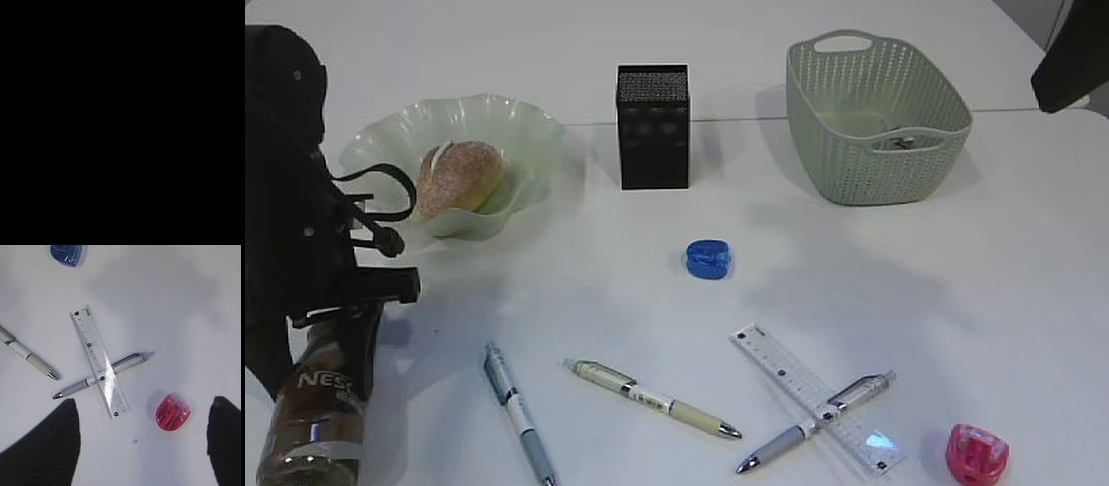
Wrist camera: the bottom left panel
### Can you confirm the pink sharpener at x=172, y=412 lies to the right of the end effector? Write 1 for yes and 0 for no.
1

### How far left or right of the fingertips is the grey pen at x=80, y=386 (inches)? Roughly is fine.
3 to the left

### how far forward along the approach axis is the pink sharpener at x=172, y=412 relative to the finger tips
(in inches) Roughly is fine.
8

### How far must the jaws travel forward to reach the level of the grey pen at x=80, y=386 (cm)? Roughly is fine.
24

